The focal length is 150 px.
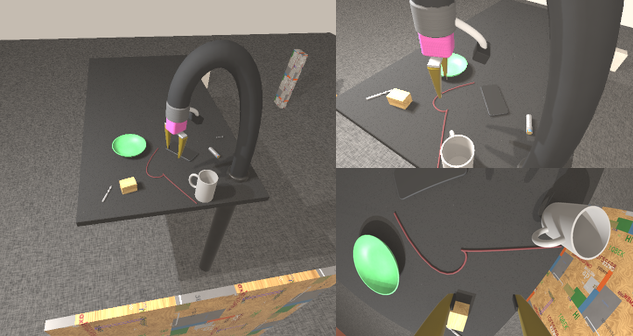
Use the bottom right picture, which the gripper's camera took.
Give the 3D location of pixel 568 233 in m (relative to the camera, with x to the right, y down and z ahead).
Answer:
(0.102, -0.023, 0.155)

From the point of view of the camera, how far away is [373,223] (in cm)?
26.2

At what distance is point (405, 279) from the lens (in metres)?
0.31

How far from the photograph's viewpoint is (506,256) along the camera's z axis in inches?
10.97

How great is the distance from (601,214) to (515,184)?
0.493 feet

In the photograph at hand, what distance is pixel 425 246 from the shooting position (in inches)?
10.92

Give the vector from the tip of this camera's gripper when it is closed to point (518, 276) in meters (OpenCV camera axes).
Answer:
(0.071, 0.010, 0.163)

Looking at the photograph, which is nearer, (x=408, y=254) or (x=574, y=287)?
(x=408, y=254)

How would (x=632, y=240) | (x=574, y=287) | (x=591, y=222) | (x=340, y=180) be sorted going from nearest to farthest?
(x=591, y=222) → (x=340, y=180) → (x=632, y=240) → (x=574, y=287)

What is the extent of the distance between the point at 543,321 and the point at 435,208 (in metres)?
0.71

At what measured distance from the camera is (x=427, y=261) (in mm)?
286

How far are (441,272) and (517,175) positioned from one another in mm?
241

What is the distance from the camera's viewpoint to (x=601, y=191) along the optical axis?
1016 millimetres

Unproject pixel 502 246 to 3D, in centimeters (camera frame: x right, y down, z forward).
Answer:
(3.4, -1.0, 27.2)

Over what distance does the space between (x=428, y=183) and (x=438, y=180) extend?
2.2cm

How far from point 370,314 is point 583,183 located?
9.212 feet

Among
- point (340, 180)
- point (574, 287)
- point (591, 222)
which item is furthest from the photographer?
point (574, 287)

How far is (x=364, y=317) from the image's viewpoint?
176.3 centimetres

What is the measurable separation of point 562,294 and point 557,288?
6.6 centimetres

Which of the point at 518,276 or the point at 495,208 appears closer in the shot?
the point at 495,208

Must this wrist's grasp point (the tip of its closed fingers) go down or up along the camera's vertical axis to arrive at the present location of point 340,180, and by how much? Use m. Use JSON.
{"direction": "up", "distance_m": 0.237}

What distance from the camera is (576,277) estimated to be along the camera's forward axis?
58.0 centimetres

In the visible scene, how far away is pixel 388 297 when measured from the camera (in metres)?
0.33

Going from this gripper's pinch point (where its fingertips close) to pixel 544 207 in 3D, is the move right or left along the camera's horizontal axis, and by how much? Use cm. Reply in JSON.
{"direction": "right", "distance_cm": 11.0}

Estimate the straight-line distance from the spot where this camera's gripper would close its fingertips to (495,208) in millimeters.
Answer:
168

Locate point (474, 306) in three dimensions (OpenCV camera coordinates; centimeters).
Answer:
(-2.3, 12.9, 32.4)

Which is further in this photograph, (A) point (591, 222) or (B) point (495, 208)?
(B) point (495, 208)
